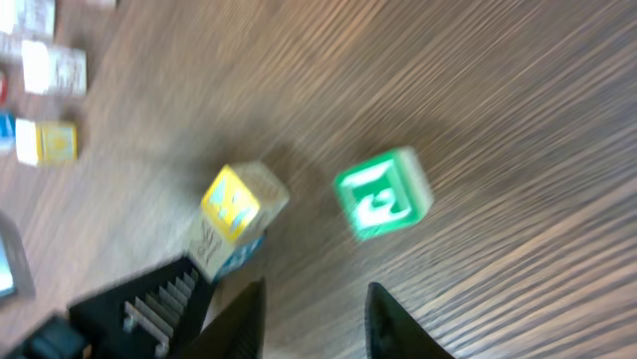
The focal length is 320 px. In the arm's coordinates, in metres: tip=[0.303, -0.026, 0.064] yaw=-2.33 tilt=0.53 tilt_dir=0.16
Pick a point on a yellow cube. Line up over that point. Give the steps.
Yellow cube: at (45, 140)
Spot straight below the gripper: (380, 232)
Offset right in the image: about -0.269 m
Offset up in the image: about 0.047 m
Image right, in the arm's axes = (cos(yaw), sin(yaw)) = (cos(-2.33), sin(-2.33)) = (-0.688, -0.725)
Image up, in the arm's axes = (-sin(yaw), cos(yaw)) = (0.725, -0.688)
Move = offset right * image right + offset up * image up = -0.269 * (-0.688, -0.725) + 0.047 * (0.725, -0.688) = (0.219, 0.163) m
Target = tip + move = (0.303, -0.026) + (0.219, 0.163) = (0.522, 0.137) m
Distance to move = sqrt(0.219^2 + 0.163^2) = 0.273 m
Already lined up (within 0.02 m)? 0.273 >= 0.02, so no
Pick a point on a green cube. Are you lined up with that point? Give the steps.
Green cube: at (383, 192)
Spot straight below the gripper: (380, 232)
Offset right in the image: about 0.009 m
Offset up in the image: about 0.025 m
Image right, in the arm's axes = (cos(yaw), sin(yaw)) = (cos(-2.33), sin(-2.33)) = (-0.688, -0.725)
Image up, in the arm's axes = (-sin(yaw), cos(yaw)) = (0.725, -0.688)
Move = offset right * image right + offset up * image up = 0.009 * (-0.688, -0.725) + 0.025 * (0.725, -0.688) = (0.012, -0.024) m
Target = tip + move = (0.303, -0.026) + (0.012, -0.024) = (0.315, -0.050) m
Distance to move = sqrt(0.012^2 + (-0.024)^2) = 0.027 m
Lined up (within 0.02 m)? 0.027 >= 0.02, so no
